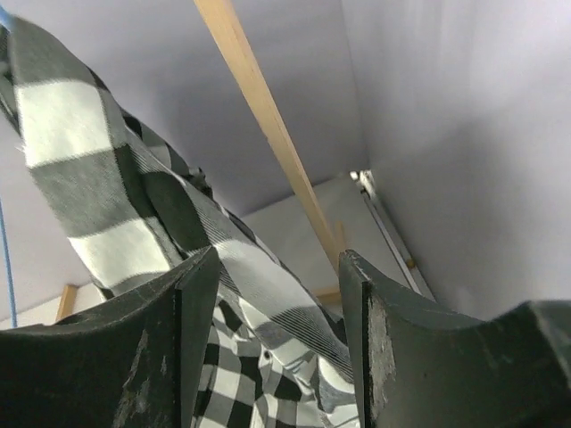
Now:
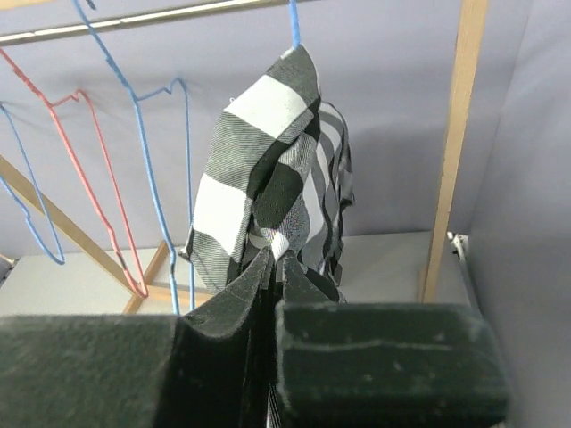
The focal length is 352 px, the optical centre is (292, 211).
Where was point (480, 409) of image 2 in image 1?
on the gripper
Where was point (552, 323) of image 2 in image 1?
[453, 236]
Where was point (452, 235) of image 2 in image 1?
[357, 175]
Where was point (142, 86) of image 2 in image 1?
out of view
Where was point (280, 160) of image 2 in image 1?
moved
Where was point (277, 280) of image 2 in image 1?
on the gripper
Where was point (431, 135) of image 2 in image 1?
[289, 81]
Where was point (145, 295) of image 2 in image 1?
hidden
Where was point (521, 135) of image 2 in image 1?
[370, 53]
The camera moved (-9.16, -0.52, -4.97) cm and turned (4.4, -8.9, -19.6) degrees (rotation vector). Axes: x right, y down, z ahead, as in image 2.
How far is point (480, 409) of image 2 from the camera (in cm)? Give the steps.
In image 1: it moves with the camera, so can't triangulate
Estimated depth ≈ 2.8 cm
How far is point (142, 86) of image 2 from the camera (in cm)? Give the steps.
In image 1: out of view, so can't triangulate
Estimated depth ≈ 52.9 cm
